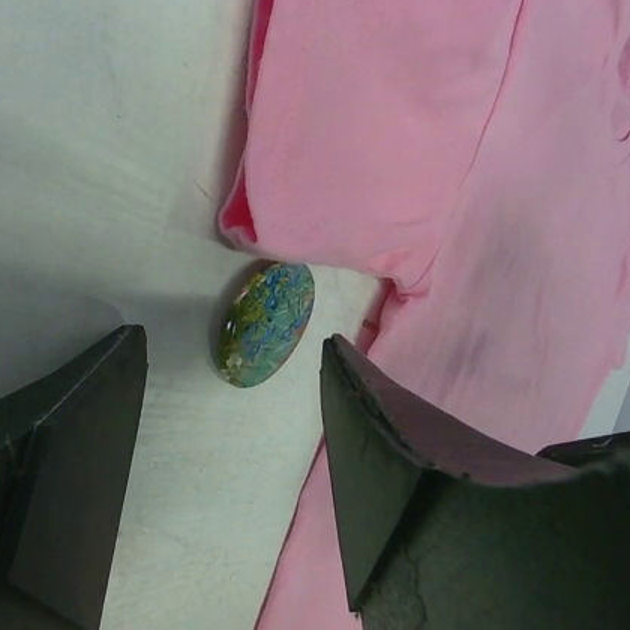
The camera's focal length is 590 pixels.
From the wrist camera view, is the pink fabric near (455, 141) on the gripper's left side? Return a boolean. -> false
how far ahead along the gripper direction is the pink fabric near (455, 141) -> approximately 111 mm
